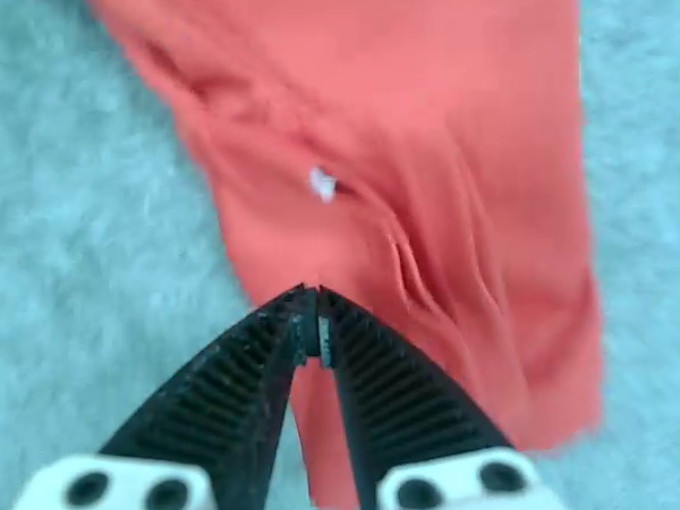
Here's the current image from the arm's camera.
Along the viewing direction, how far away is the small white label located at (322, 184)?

In camera coordinates, the small white label located at (322, 184) has a depth of 162 mm.

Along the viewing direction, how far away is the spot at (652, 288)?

In camera coordinates, the spot at (652, 288) has a depth of 218 mm.

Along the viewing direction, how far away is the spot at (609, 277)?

In camera coordinates, the spot at (609, 277) has a depth of 211 mm.

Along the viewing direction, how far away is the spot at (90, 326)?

In camera coordinates, the spot at (90, 326) has a depth of 171 mm.

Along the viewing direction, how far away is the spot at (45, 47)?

In camera coordinates, the spot at (45, 47) has a depth of 136 mm.

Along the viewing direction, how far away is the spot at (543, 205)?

In camera coordinates, the spot at (543, 205) has a depth of 176 mm.

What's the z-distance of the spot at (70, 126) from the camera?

Relative to the camera, the spot at (70, 126) sits at a depth of 145 mm.

